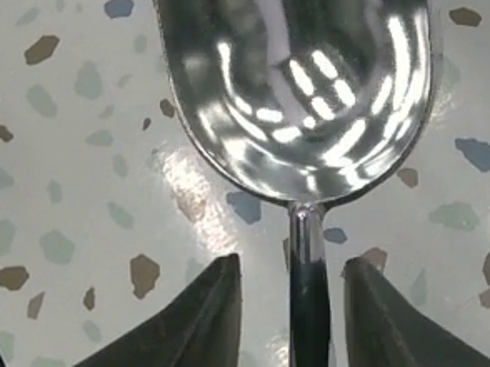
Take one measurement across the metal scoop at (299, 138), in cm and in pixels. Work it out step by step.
Actual size: about 4.6 cm
Edge pixels: (197, 146), (420, 129)
Size in the image = sqrt((420 - 197)^2 + (146 - 129)^2) = 224 px
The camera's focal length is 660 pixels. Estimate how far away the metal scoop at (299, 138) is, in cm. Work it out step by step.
Distance from the camera = focal length * actual size / size in the image = 660 * 4.6 / 224 = 13.6 cm
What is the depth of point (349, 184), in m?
0.132
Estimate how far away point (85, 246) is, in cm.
30.7
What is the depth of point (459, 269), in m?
0.270
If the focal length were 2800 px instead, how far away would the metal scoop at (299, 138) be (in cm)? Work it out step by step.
Distance from the camera = focal length * actual size / size in the image = 2800 * 4.6 / 224 = 57.5 cm
